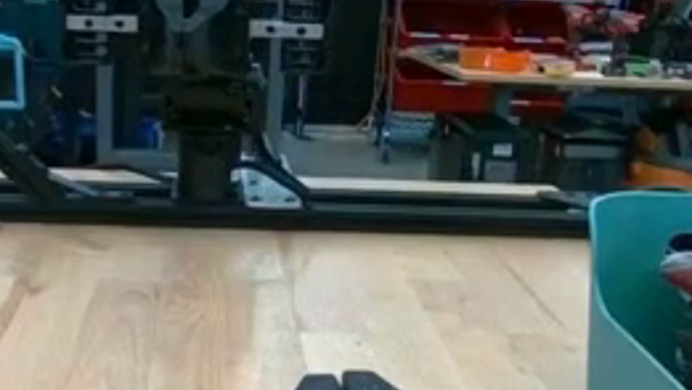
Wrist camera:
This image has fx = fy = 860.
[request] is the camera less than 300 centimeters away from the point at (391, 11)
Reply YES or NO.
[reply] NO
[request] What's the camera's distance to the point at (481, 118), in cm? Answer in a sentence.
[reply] The range from the camera to the point at (481, 118) is 319 centimeters.
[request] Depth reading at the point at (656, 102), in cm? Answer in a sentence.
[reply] The distance between the camera and the point at (656, 102) comes out to 322 centimeters.
